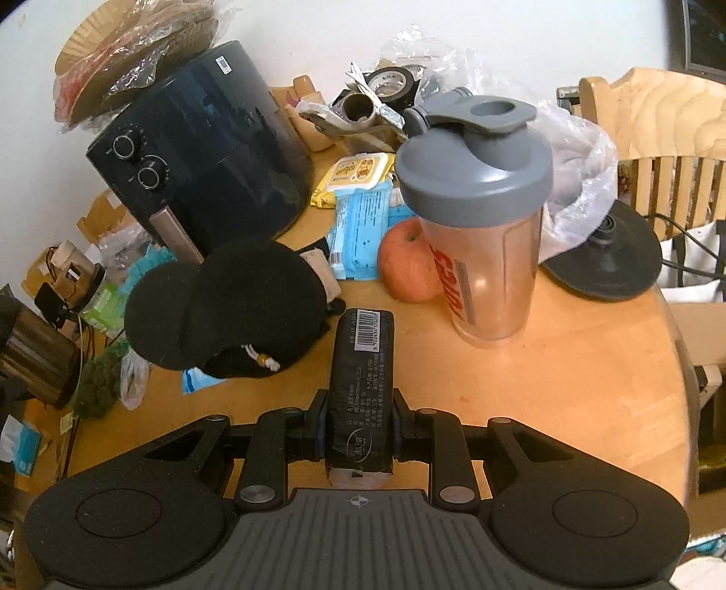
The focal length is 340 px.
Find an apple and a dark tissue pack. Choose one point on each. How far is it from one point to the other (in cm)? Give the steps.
Apple: pixel (407, 269), depth ≈ 28.4 cm
Dark tissue pack: pixel (359, 437), depth ≈ 11.3 cm
Gap in the image plane ≈ 9.0 cm
Depth gap = 28.4 - 11.3 = 17.1 cm
Distance = √(gap in the image plane² + depth gap²) = √(9.0² + 17.1²) = 19.3 cm
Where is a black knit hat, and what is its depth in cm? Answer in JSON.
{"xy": [255, 296], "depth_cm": 27.8}
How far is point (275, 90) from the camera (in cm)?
54.2
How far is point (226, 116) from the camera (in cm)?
32.2
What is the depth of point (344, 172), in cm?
42.7
